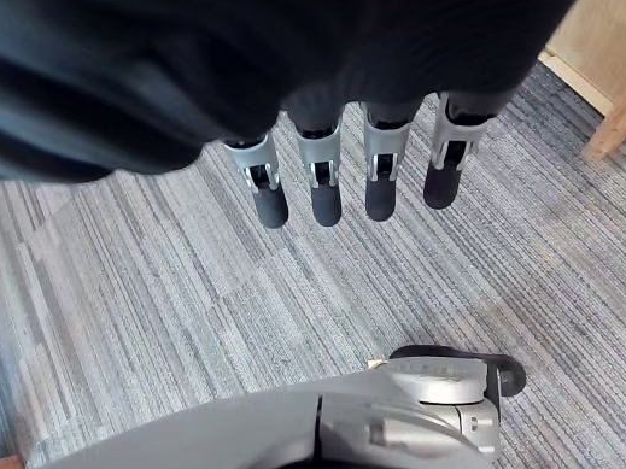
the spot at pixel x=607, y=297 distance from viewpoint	19.7 in
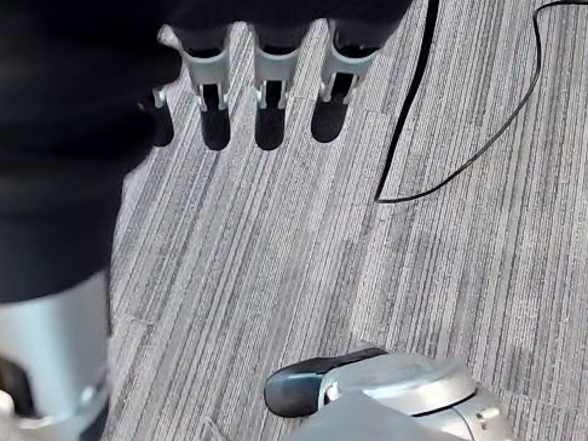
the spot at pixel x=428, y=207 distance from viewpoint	22.8 in
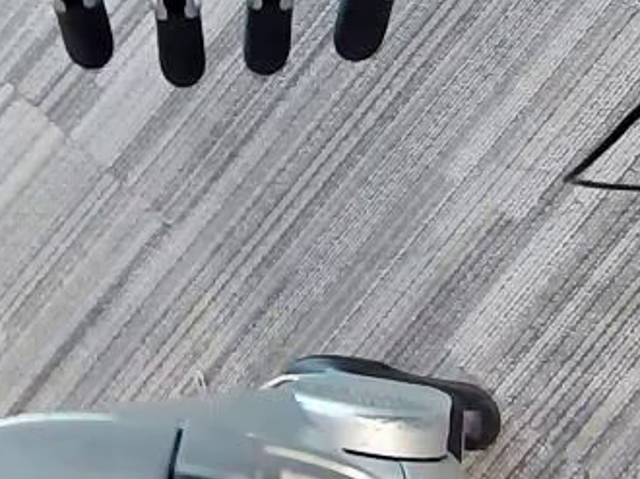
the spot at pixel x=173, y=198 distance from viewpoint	24.0 in
